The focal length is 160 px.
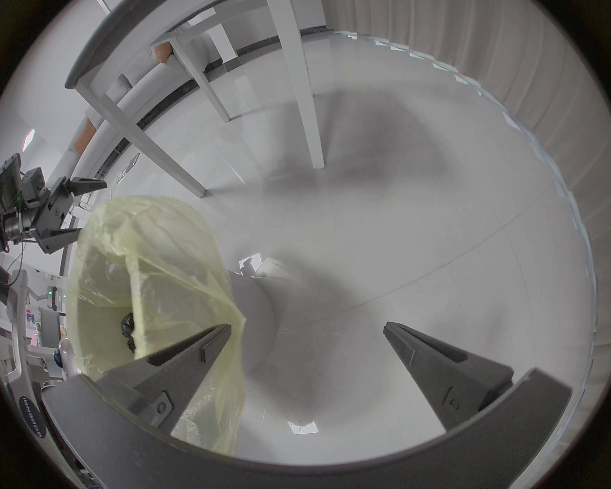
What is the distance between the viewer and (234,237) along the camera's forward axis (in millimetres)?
344

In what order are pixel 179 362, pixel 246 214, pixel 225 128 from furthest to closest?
pixel 225 128 > pixel 246 214 > pixel 179 362

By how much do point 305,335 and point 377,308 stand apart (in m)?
0.127

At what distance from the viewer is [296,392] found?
22.8cm

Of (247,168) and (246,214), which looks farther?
(247,168)

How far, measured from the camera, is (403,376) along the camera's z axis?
0.657 ft

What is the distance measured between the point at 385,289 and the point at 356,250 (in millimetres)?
83

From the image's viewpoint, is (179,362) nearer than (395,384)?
Yes

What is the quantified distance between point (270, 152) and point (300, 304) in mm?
383

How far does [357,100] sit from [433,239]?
1.596 feet

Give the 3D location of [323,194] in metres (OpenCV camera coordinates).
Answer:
(0.038, -0.103, 0.327)

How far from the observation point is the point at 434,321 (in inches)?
8.49

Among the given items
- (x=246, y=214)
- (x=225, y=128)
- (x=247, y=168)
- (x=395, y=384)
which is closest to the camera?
(x=395, y=384)

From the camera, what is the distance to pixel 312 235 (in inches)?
12.05

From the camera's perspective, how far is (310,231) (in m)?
0.309

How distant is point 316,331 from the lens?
0.255 m

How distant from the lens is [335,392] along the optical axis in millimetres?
216

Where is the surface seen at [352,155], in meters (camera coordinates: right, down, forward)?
(0.109, -0.206, 0.343)

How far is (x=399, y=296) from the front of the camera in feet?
0.795

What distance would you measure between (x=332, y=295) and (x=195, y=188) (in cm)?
42.7

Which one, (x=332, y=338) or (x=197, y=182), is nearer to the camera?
(x=332, y=338)

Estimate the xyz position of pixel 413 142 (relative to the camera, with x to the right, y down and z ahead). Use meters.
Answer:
(0.271, -0.254, 0.322)

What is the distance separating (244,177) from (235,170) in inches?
1.93
